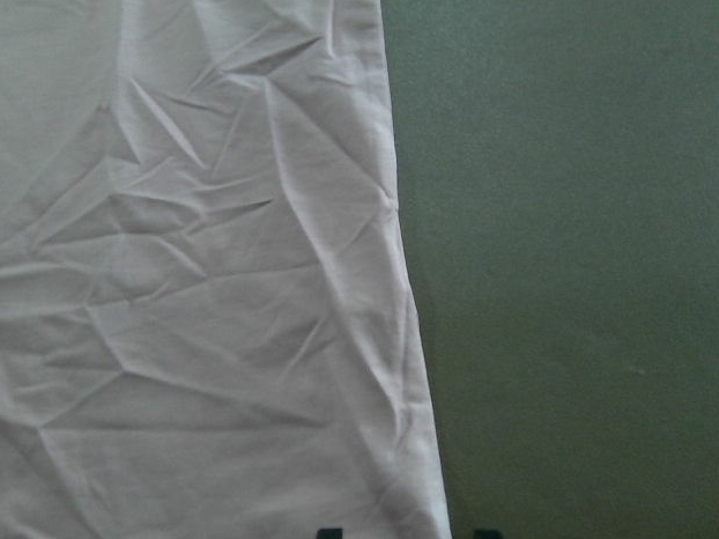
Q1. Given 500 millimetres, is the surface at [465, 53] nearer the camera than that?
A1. Yes

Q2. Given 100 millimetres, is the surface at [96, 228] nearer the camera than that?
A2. No

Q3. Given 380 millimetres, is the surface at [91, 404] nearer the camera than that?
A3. Yes

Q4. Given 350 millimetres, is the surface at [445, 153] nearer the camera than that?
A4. Yes

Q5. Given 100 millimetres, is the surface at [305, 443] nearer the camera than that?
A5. No

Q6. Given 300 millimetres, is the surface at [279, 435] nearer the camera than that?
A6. Yes

